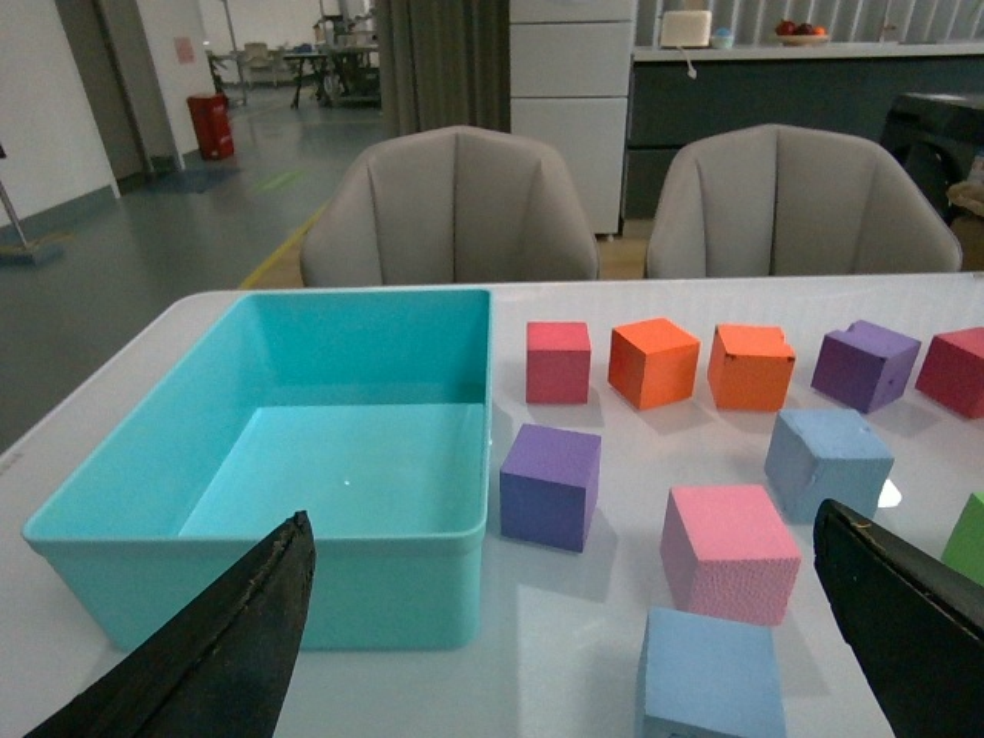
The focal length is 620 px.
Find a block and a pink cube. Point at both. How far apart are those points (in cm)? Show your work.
Block: pixel (729, 552), depth: about 33.8 cm
Pink cube: pixel (558, 346), depth: about 55.8 cm
Gap in the image plane: about 14.4 cm
Depth gap = 55.8 - 33.8 = 22.0 cm
Total distance = sqrt(gap in the image plane^2 + depth gap^2) = sqrt(14.4^2 + 22.0^2) = 26.3 cm
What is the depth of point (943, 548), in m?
0.417
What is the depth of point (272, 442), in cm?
54.7
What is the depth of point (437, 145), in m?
1.033
